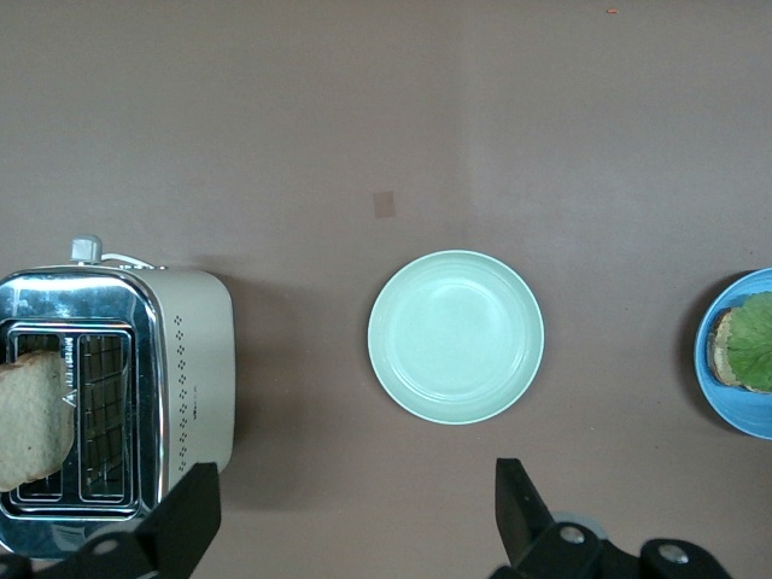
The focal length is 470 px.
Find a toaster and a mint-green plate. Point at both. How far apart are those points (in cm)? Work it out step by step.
Toaster: pixel (140, 332), depth ≈ 37.8 cm
Mint-green plate: pixel (456, 326), depth ≈ 54.8 cm
Difference in the image plane ≈ 28.1 cm
Depth difference = 54.8 − 37.8 = 17.0 cm
Straight-line distance = √(difference in the image plane² + depth difference²) = √(28.1² + 17.0²) = 32.8 cm
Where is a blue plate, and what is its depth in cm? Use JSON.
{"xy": [746, 409], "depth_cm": 53.7}
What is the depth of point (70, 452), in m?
0.39
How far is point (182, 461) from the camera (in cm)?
41.8
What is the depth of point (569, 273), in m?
0.55
